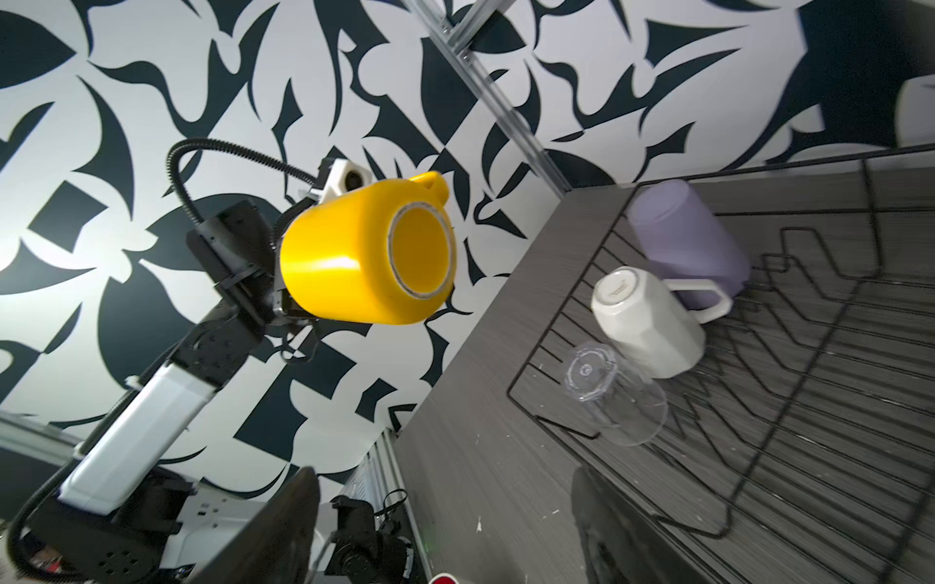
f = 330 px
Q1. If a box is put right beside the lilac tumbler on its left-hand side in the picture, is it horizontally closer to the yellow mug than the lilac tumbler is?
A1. yes

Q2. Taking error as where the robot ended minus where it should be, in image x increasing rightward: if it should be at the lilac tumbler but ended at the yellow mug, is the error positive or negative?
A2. negative

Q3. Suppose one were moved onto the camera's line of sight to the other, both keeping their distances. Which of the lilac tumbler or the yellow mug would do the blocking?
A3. the yellow mug

